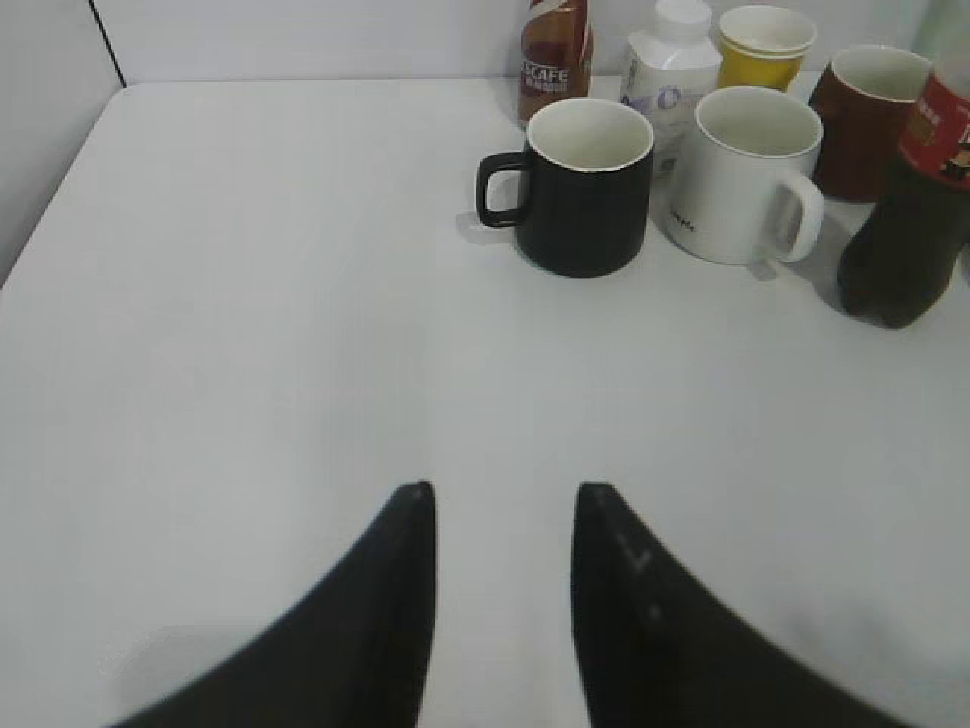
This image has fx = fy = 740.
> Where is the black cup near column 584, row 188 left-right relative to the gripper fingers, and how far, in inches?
Right: 2.1 in
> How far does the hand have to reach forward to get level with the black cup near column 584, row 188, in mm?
About 339 mm
